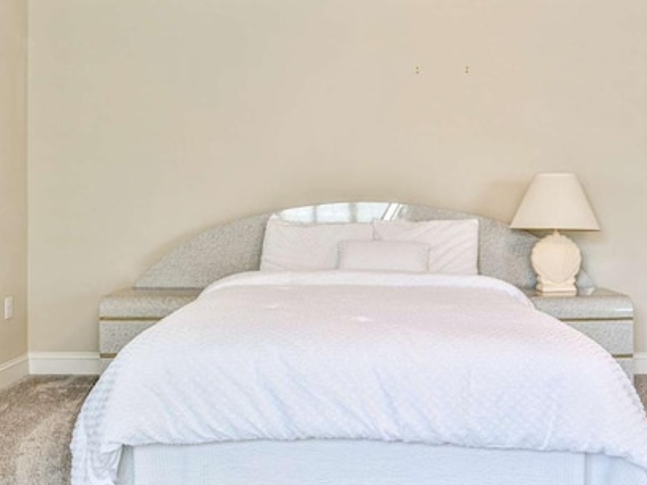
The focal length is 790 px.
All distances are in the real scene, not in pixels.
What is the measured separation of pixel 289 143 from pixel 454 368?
2717 millimetres

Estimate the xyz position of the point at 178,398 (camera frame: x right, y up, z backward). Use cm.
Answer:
(-42, -45, -228)

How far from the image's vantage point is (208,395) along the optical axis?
229 centimetres

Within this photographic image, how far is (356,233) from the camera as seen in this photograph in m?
4.44

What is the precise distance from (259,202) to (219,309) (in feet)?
6.55

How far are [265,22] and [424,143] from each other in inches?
47.3

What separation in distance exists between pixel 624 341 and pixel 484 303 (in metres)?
1.39

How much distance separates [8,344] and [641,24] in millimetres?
4152

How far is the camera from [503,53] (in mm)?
4706

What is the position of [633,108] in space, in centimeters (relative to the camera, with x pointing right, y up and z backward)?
(186, 80, -469)

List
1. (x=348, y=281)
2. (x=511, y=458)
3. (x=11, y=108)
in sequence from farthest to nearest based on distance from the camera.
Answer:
1. (x=11, y=108)
2. (x=348, y=281)
3. (x=511, y=458)

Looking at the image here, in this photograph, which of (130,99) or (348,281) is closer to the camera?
(348,281)

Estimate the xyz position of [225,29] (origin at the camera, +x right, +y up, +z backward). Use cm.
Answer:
(-59, 129, -476)

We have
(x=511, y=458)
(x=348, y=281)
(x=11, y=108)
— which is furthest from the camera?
(x=11, y=108)

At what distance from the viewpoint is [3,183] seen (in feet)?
14.7

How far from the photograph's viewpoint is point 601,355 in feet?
7.62

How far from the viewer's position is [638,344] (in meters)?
4.71

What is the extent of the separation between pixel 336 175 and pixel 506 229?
1.05 m

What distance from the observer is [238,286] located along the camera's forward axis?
12.2ft

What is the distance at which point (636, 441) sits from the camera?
217 cm

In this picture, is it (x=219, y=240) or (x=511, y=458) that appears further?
(x=219, y=240)

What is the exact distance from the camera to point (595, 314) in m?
4.08

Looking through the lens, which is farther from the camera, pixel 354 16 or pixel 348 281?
pixel 354 16
